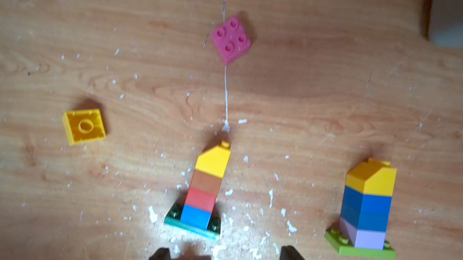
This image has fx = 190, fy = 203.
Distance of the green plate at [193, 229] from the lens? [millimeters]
About 206 mm.
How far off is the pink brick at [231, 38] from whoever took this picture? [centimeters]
About 19.5 cm.
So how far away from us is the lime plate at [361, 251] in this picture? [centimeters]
About 20.9 cm.
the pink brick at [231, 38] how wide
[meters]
About 0.034 m.
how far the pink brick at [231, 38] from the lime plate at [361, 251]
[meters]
About 0.261 m.
